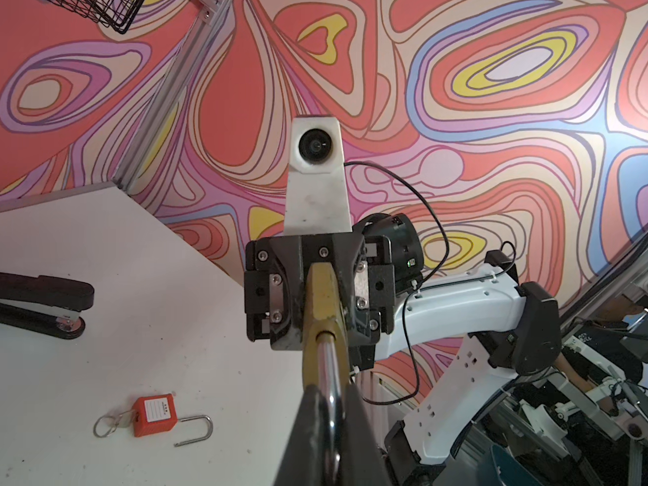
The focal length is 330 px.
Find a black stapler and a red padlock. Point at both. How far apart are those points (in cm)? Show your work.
Black stapler: pixel (14, 298), depth ≈ 40.9 cm
Red padlock: pixel (155, 417), depth ≈ 42.3 cm
Offset across the image ≈ 22.1 cm
Depth offset = 42.3 − 40.9 = 1.4 cm
Distance = √(offset across the image² + depth offset²) = √(22.1² + 1.4²) = 22.1 cm
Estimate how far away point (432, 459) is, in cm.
47.1
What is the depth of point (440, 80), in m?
0.69
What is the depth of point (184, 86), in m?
0.77
